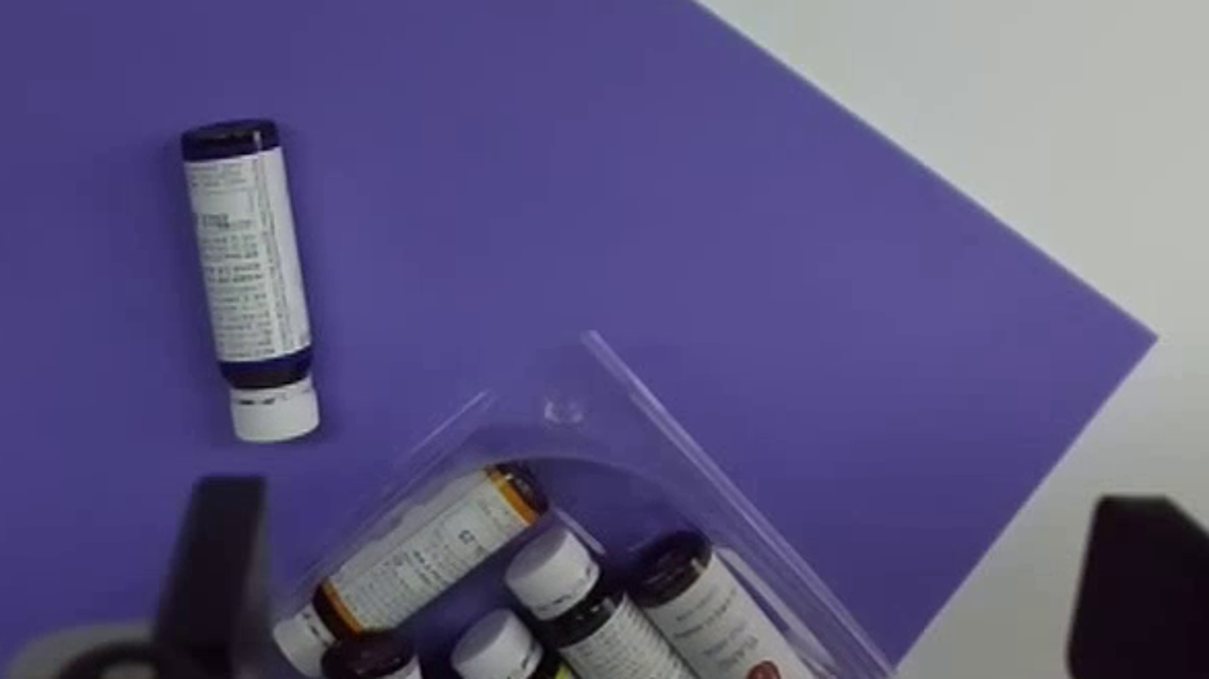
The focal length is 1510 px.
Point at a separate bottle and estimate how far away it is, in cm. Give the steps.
Location: (248, 267)
Opposite edges: (227, 125), (280, 442)
Apparent span = sqrt((280 - 227)^2 + (442 - 125)^2) = 321 px
True span ≈ 7.9 cm
Distance from the camera = focal length * true span / apparent span = 1510 * 7.9 / 321 = 37.2 cm
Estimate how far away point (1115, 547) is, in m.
0.15
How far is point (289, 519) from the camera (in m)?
0.41
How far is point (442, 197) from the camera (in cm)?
38.5
